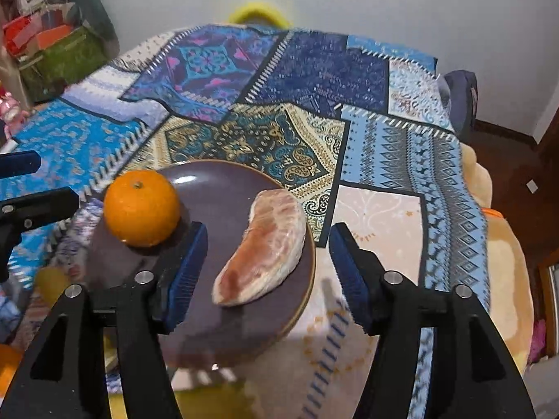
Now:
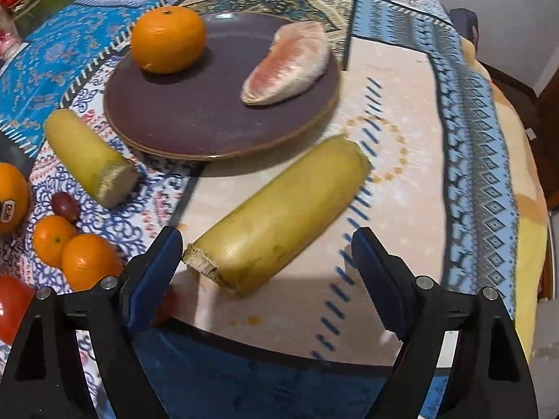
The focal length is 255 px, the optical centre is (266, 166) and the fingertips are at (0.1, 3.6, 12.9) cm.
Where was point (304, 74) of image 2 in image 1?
[272, 280]
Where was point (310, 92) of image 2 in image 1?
[280, 288]
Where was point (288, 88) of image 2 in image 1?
[256, 295]
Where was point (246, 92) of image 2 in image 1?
[216, 292]
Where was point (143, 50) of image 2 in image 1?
[115, 226]
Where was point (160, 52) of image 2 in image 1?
[131, 234]
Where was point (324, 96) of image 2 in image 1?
[291, 302]
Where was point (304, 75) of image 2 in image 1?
[272, 281]
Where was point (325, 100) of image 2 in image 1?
[292, 307]
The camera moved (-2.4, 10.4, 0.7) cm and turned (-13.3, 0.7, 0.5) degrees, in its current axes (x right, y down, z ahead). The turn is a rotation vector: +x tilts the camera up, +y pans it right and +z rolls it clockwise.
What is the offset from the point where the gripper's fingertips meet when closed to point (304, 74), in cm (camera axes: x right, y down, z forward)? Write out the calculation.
Match in image 1: (272, 280)
Lens distortion: too large to triangulate
Depth by eye ≈ 17.0 cm
Right of the camera ≈ 2.7 cm
Down from the camera ≈ -6.5 cm
From the fingertips = (right, down, depth) - fingertips = (2.7, -6.5, 17.0) - (0.1, 3.6, 12.9) = (2.6, -10.1, 4.1) cm
Would closing now pinch that exact spot? no
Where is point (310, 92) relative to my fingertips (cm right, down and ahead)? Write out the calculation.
Match in image 1: (280, 288)
Lens distortion: too large to triangulate
Depth by eye ≈ 17.8 cm
Right of the camera ≈ 3.2 cm
Down from the camera ≈ -5.4 cm
From the fingertips = (right, down, depth) - fingertips = (3.2, -5.4, 17.8) - (0.1, 3.6, 12.9) = (3.1, -9.0, 4.9) cm
Would closing now pinch that exact spot? no
